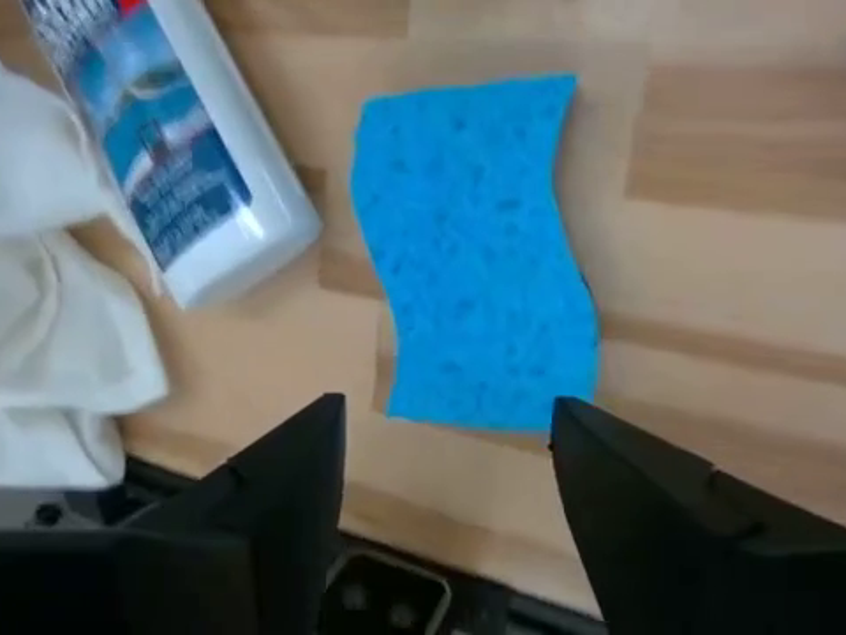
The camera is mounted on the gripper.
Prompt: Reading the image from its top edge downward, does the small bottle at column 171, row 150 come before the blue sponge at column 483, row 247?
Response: yes

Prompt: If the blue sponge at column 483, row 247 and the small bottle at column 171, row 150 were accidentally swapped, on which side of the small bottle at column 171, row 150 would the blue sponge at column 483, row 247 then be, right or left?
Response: left

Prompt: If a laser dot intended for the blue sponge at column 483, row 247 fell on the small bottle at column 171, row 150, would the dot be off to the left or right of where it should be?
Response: left

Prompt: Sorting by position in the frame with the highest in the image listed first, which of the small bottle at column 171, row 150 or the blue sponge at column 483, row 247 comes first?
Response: the small bottle

